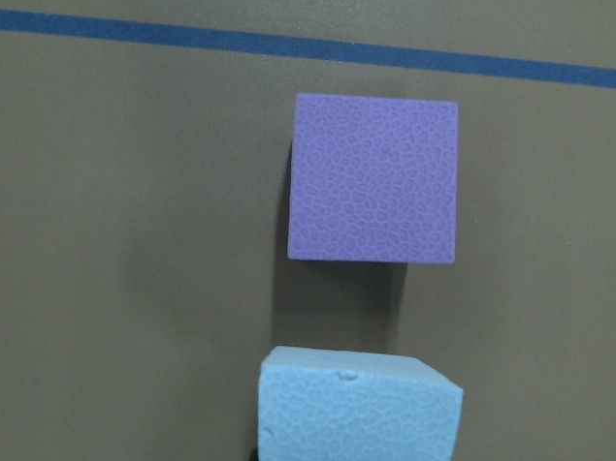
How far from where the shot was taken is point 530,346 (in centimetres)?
22.8

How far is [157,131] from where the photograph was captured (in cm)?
21.9

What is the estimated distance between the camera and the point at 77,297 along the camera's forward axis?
0.704ft

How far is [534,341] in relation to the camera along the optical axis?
228 millimetres

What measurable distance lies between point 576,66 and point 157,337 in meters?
0.26

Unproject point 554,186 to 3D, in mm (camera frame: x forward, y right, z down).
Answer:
(231, 127, -23)

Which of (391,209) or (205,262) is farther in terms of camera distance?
(205,262)

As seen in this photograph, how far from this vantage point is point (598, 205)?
232 millimetres

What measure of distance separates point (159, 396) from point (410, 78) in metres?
0.20

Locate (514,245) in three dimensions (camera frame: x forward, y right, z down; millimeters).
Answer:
(229, 106, 8)

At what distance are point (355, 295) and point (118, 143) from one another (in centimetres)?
13.8

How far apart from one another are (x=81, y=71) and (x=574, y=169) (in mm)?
253

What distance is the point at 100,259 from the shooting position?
216 millimetres

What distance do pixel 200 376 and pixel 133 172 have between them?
0.10 metres

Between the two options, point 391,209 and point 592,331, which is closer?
point 391,209

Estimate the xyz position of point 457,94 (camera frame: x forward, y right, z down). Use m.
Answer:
(0.229, 0.076, -0.070)

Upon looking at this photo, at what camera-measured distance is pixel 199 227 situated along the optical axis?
0.718 ft

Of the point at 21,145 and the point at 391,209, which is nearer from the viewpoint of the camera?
the point at 391,209

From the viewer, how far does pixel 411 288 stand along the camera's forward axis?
0.737 ft

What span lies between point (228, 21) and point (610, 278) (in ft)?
0.77

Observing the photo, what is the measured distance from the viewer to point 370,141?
16.4 centimetres
